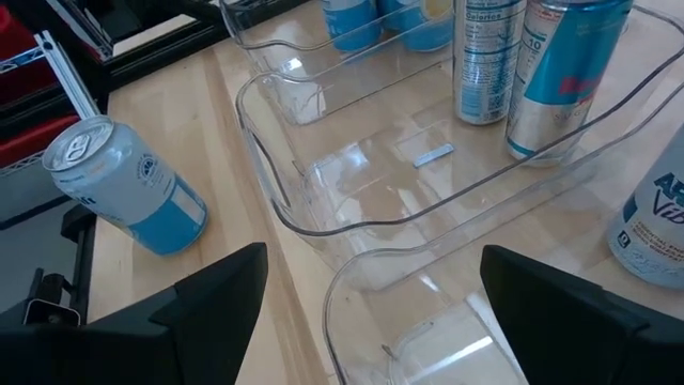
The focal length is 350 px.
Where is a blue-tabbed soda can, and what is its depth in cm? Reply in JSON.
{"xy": [103, 165], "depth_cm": 24.2}
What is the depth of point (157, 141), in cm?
44.3
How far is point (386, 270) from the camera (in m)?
0.263
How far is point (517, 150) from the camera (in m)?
0.277
